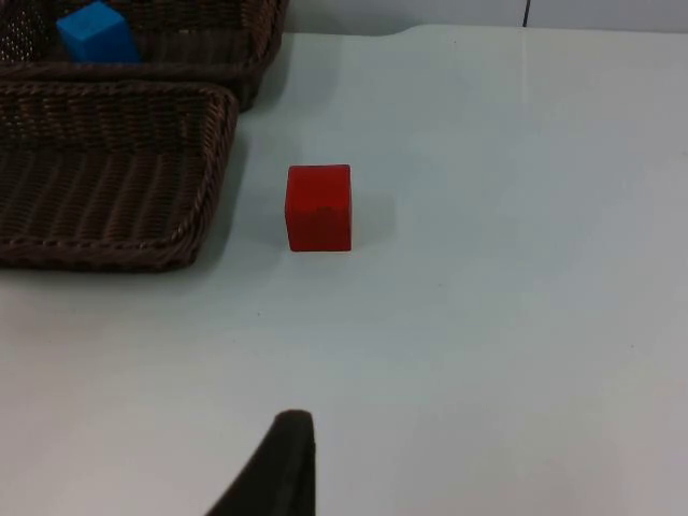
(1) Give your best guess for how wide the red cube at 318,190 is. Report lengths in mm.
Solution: Approximately 49 mm.
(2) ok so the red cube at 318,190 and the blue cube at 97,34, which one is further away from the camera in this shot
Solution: The blue cube is the farther one.
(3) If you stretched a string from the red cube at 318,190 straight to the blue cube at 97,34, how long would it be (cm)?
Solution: About 28.7 cm apart.
